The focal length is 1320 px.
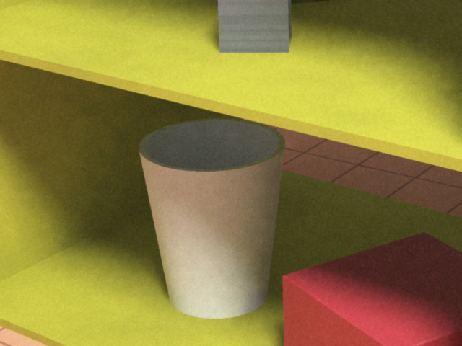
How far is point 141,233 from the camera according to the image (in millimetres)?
828

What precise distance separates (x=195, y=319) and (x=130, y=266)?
7.9 cm

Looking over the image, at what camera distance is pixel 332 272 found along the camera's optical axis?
25.75 inches

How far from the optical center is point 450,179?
2.966 ft

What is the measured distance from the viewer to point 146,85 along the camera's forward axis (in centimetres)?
59.9

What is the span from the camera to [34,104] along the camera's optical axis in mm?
763

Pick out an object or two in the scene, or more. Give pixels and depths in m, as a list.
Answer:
- cup (214, 211): 0.688 m

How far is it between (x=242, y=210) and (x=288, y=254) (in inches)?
4.32

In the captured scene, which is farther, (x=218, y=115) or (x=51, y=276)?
(x=218, y=115)

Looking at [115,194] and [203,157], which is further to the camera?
[115,194]

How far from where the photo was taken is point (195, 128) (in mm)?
746

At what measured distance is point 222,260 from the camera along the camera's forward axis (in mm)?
704

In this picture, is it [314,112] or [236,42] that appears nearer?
[314,112]

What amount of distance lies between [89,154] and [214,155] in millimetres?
96

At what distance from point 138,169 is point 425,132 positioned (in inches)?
13.61

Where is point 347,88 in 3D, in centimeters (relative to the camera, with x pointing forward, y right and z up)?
(58.5, 5.2, 3.7)

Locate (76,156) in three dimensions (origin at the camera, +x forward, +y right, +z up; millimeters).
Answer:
(800, -93, 10)

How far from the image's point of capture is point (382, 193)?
0.885 metres
